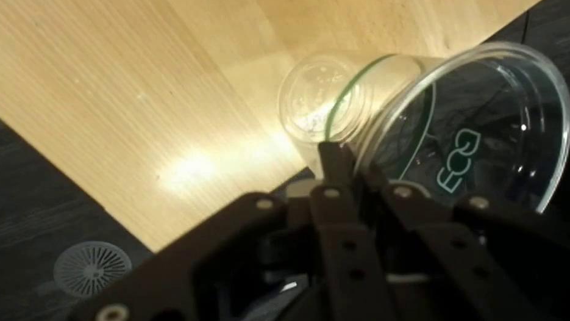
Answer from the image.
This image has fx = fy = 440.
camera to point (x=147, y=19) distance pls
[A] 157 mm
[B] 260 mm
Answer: [B]
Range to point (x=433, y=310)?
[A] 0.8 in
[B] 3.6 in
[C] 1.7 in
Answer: [B]
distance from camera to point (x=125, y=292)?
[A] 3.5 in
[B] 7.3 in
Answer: [A]
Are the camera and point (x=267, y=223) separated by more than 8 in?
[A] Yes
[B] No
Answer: [B]
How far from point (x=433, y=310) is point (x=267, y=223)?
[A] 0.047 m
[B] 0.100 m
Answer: [A]
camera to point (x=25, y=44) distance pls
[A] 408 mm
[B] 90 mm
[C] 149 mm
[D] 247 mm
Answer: [D]
